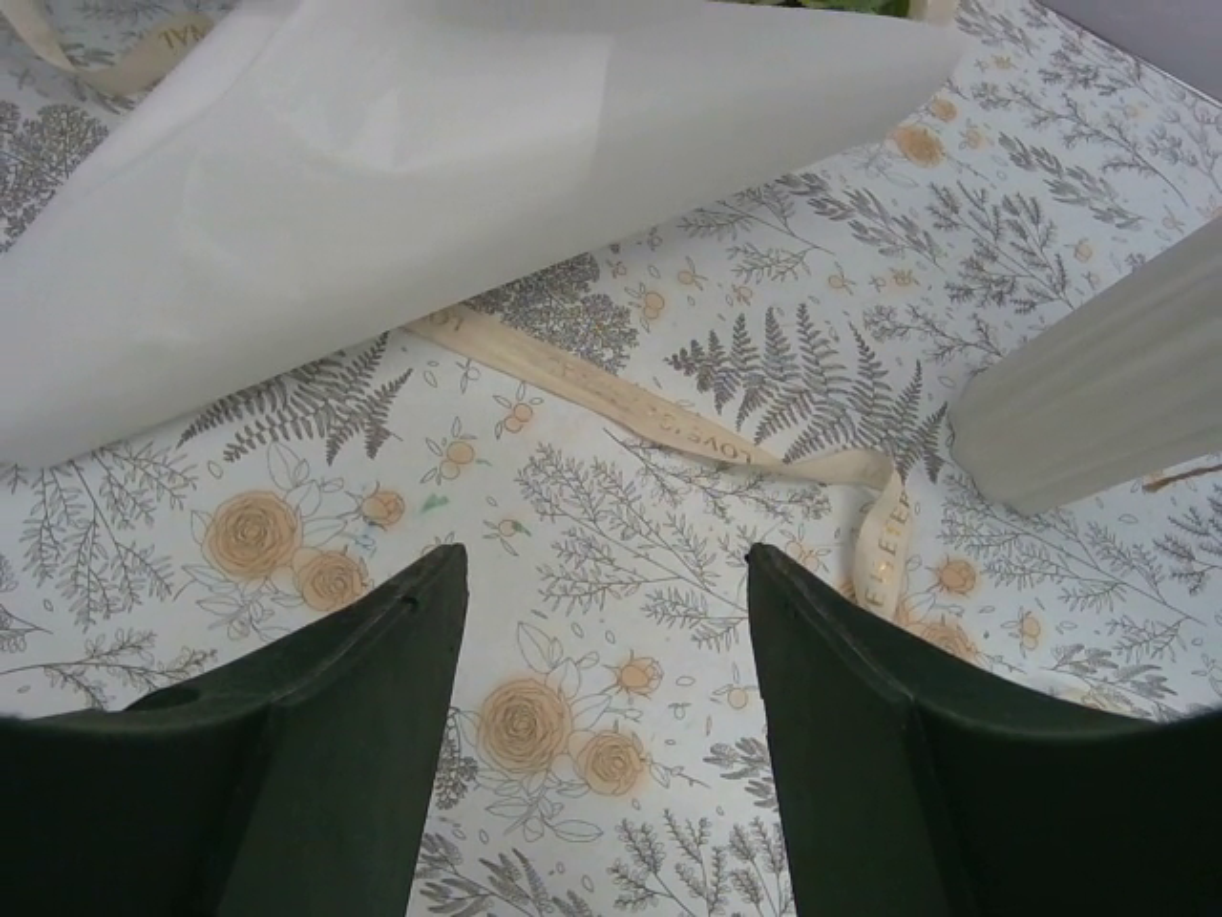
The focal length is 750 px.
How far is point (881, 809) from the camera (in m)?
0.076
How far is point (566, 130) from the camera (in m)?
0.284
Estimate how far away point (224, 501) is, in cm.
33.5
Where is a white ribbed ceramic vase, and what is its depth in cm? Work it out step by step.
Location: (1110, 400)
Edges: (1071, 315), (1171, 464)
Size in pixels = sqrt((1171 - 1071)**2 + (464 - 315)**2) = 179 px
Physical size ~ 7.4 cm
Distance from the camera = focal length * physical size / size in pixels = 750 * 7.4 / 179 = 31.0 cm
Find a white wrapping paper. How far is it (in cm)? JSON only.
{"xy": [350, 167], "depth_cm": 28.1}
